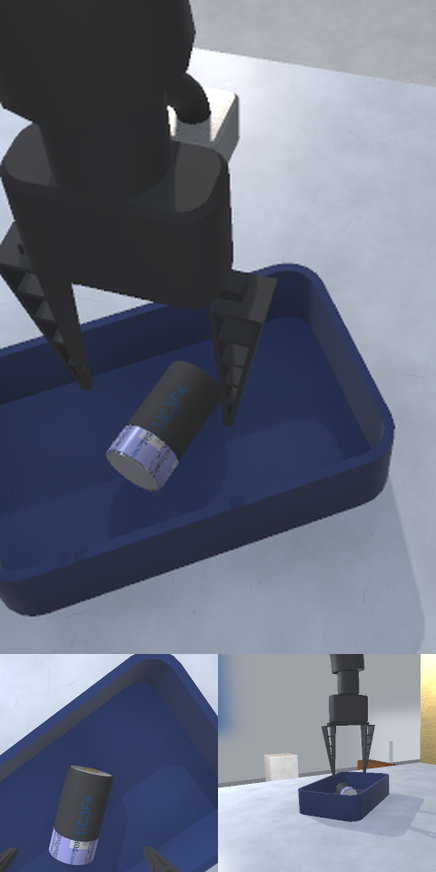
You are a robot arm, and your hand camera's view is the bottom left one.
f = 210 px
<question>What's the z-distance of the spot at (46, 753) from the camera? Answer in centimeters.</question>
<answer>approximately 16.5 cm</answer>
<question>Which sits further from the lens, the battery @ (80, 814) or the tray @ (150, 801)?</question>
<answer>the tray</answer>
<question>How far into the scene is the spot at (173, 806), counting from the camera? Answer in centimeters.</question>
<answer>approximately 17.0 cm</answer>
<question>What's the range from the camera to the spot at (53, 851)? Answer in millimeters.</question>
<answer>approximately 141 mm</answer>
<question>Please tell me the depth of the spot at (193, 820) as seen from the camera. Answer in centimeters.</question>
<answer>approximately 17.2 cm</answer>
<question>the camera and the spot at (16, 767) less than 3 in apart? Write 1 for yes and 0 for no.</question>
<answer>0</answer>
